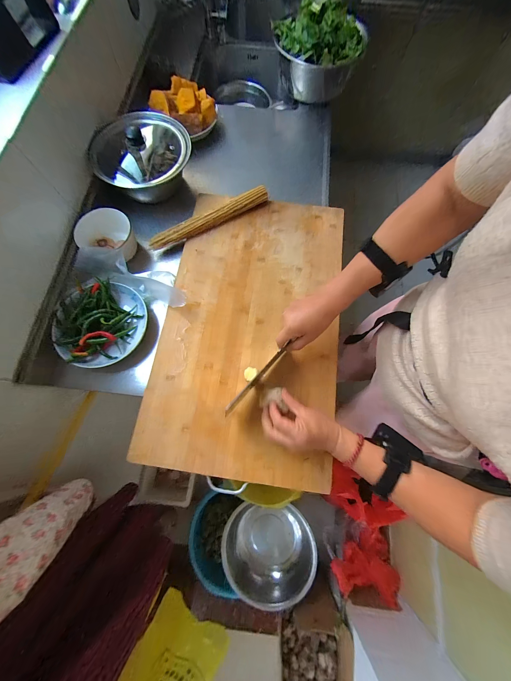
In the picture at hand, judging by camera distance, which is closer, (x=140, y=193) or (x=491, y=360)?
(x=491, y=360)

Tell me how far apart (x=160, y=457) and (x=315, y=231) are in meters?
0.611

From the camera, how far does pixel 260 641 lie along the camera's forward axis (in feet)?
3.507

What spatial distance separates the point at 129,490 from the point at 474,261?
0.885 meters

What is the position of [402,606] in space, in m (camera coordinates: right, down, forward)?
(0.536, 0.969, 0.843)

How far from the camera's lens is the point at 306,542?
856 millimetres

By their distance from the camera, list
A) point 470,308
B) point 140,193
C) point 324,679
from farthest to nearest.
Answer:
point 324,679 > point 140,193 > point 470,308

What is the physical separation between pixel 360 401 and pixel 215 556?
922 millimetres

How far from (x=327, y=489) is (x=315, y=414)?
15.1 centimetres

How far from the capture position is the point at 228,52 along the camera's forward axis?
838mm

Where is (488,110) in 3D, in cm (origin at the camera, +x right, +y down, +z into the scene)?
(132.8, -131.1, 132.0)

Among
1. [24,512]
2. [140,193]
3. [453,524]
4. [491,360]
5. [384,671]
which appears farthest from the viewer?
[384,671]

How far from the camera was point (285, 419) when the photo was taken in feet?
1.237

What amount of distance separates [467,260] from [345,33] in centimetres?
82.2

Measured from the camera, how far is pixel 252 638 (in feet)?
3.529

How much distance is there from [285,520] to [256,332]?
0.853 m

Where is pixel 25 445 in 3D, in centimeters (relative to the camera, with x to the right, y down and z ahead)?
(-45.7, 20.8, 46.0)

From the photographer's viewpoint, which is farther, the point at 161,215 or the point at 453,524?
the point at 161,215

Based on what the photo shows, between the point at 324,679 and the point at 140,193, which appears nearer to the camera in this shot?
the point at 140,193

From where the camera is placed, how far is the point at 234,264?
55.6 cm

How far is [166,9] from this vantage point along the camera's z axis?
750 millimetres

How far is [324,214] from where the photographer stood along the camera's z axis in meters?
0.589

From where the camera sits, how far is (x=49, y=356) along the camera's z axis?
492mm
